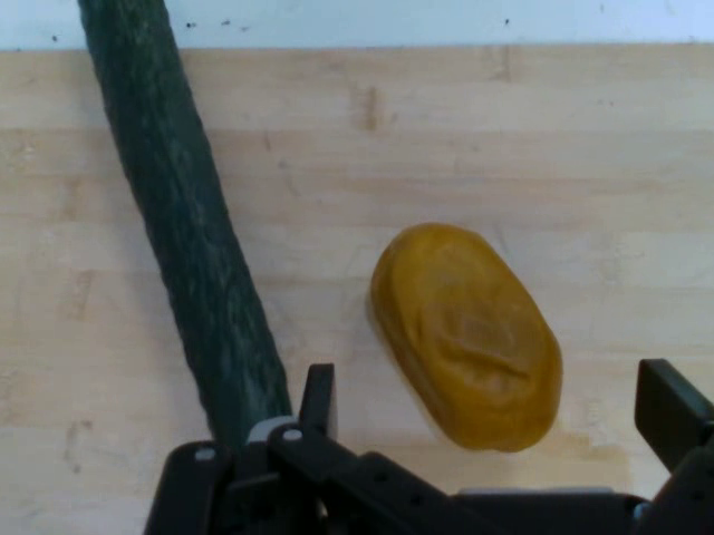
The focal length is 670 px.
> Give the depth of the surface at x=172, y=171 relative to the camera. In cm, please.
30.5
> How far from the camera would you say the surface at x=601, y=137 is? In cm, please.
32.5
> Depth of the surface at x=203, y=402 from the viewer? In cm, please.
28.6
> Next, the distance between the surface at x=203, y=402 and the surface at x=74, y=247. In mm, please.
112
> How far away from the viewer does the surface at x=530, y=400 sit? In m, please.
0.246
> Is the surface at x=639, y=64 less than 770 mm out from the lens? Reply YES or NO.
YES
